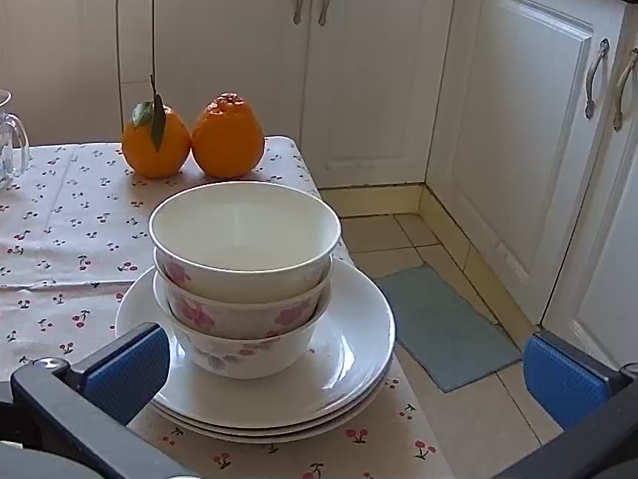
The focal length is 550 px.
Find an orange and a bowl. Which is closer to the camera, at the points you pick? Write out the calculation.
Orange: at (225, 139), depth ≈ 57.3 cm
Bowl: at (241, 243), depth ≈ 33.7 cm
Depths: 33.7 < 57.3
Answer: bowl
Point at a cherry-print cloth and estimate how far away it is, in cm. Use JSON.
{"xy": [52, 252], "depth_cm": 44.7}
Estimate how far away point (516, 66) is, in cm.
111.4
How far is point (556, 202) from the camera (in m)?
1.01
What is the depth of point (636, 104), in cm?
79.6
